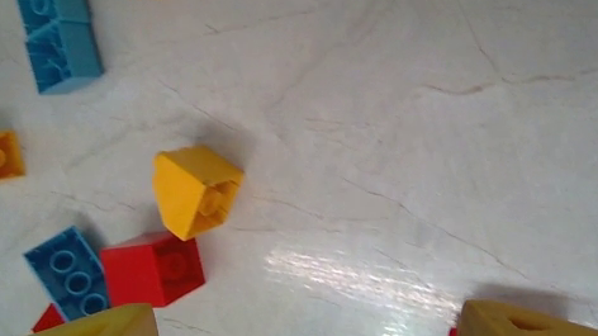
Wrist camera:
Which one, the tilted yellow brick @ <197, 192> or the blue brick @ <67, 270>, is not the leftmost of the two?
a) the tilted yellow brick
b) the blue brick
-> a)
Would it be wrong to say the gripper is to the left of the red brick @ <152, 270> in the wrist camera image?
a) yes
b) no
-> a)
To turn away from the blue brick @ <67, 270>, should the wrist camera pan right or left?
a) left
b) right
-> b)
